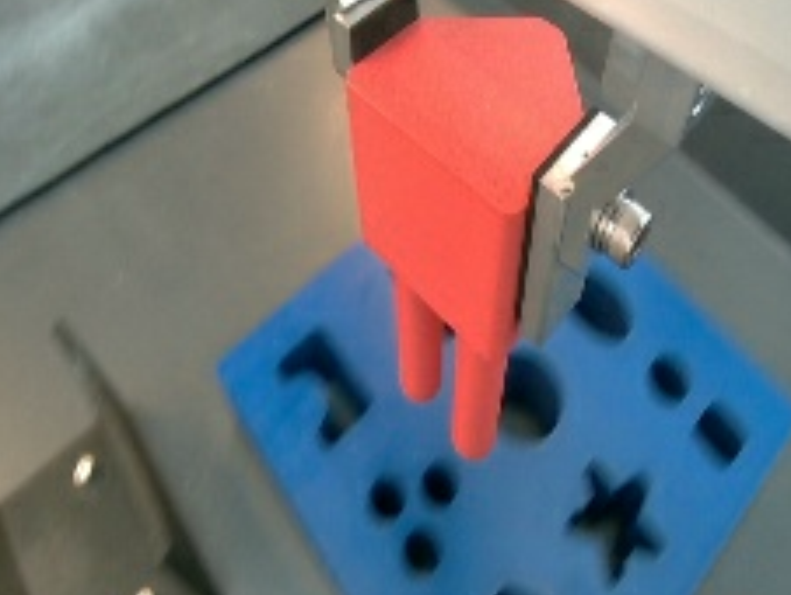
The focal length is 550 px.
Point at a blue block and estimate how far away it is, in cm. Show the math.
Position in the image: (554, 568)
Endpoints: (339, 589), (735, 351)
Span in the image = √((735 - 339)² + (589 - 351)²) = 462 px
Physical span ≈ 23.4 cm
Distance = focal length × physical span / span in the image = 550 × 23.4 / 462 = 27.9 cm
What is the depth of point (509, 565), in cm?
25.6
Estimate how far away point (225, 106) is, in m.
0.451
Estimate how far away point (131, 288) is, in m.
0.376
